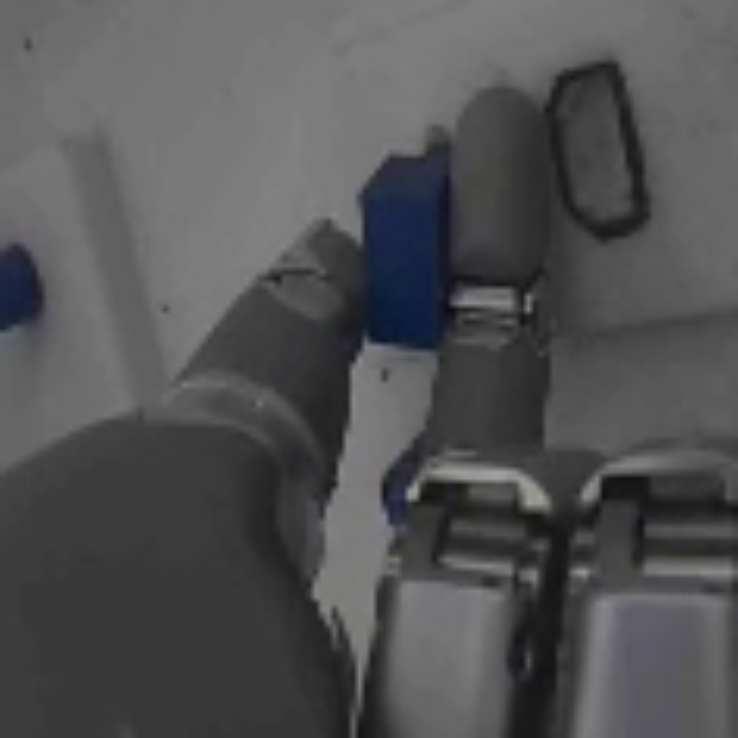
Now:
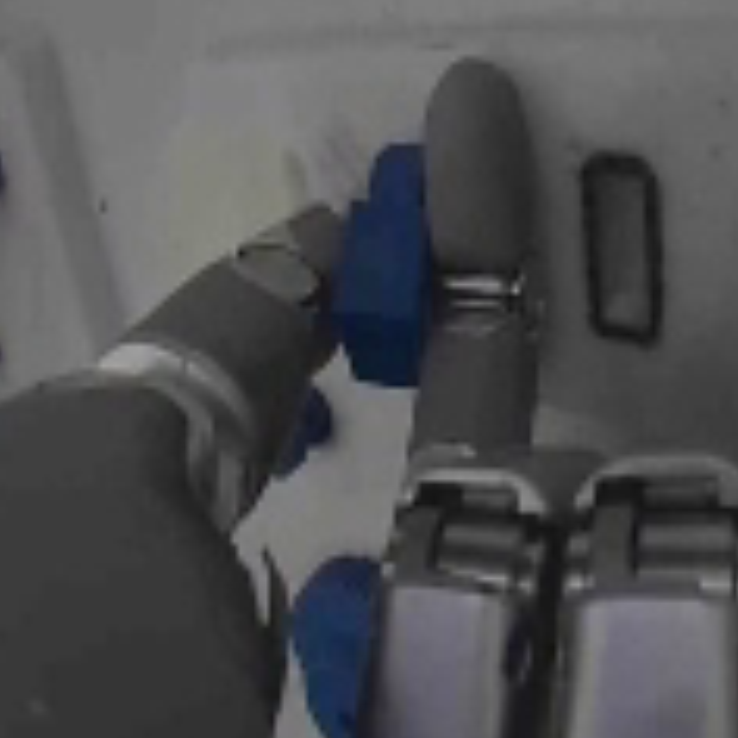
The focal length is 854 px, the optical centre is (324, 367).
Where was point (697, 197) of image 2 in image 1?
out of view
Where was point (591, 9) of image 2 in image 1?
out of view
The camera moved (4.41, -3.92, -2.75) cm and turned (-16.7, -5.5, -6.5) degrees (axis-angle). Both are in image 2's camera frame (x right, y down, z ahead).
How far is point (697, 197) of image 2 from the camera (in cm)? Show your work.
Match in image 1: out of view, so can't triangulate
Estimated depth ≈ 10.6 cm
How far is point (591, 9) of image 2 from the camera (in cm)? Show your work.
Match in image 1: out of view, so can't triangulate
Estimated depth ≈ 11.4 cm
